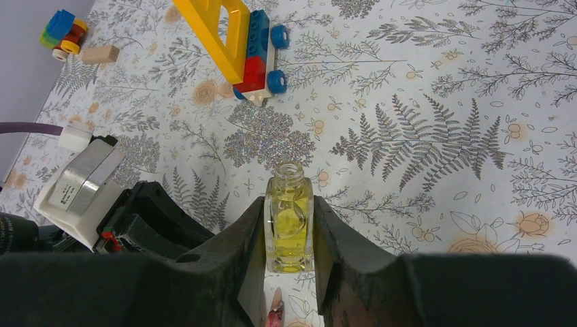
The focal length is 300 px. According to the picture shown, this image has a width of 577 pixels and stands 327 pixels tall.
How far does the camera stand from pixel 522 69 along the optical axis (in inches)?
10.53

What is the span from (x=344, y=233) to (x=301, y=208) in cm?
3.6

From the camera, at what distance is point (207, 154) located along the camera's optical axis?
378 millimetres

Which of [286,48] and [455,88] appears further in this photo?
[286,48]

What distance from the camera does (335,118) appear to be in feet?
1.066

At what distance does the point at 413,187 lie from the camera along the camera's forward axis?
27.6 centimetres

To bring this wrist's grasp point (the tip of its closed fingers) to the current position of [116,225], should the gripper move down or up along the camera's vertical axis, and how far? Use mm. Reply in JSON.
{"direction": "down", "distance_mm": 26}

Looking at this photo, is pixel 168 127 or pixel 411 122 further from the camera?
pixel 168 127

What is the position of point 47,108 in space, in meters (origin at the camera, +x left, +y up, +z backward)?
(0.463, 0.110, -0.552)

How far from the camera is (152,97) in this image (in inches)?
17.62

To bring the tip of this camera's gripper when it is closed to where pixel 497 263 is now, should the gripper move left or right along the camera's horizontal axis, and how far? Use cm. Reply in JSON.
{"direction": "right", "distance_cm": 2.4}

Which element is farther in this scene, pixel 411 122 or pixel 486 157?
pixel 411 122

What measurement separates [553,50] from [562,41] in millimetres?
10

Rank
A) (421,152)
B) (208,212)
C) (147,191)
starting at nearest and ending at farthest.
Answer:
(147,191) → (421,152) → (208,212)

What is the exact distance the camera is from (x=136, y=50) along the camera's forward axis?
494 mm

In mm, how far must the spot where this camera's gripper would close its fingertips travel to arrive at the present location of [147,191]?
160

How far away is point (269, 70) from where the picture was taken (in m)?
0.349

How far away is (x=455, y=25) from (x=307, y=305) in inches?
12.60

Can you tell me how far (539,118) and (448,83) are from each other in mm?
81

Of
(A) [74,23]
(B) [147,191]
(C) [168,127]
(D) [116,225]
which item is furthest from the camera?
(A) [74,23]

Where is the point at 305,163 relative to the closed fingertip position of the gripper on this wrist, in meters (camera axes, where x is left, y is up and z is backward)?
(-0.017, 0.022, -0.175)

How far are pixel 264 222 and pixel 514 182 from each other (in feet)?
0.778

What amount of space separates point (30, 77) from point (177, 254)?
2.039 feet

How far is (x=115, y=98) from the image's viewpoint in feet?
1.577

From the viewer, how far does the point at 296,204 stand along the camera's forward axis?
128mm

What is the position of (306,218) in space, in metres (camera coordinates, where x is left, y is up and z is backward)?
(-0.007, -0.022, -0.129)

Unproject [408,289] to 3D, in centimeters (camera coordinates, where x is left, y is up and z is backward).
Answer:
(-1.3, -1.4, -3.3)
